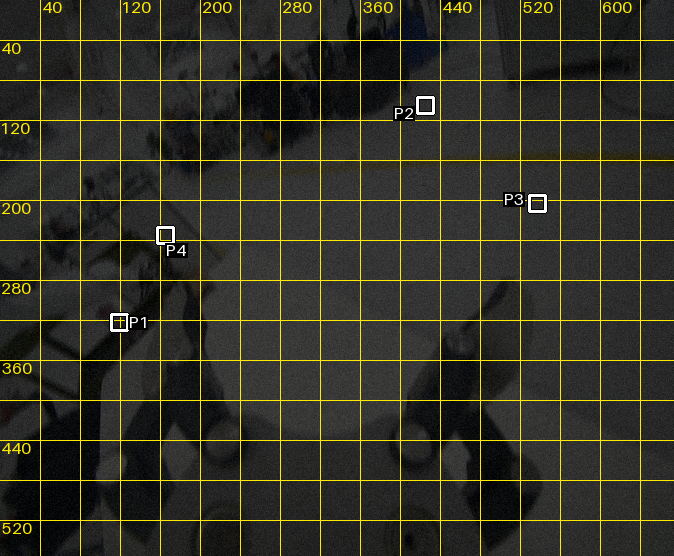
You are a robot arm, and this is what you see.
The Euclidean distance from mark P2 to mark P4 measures 321 cm.
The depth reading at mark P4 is 162 cm.
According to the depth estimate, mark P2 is 304 cm from the camera.
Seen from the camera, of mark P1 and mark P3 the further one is mark P3.
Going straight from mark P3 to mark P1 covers 201 cm.
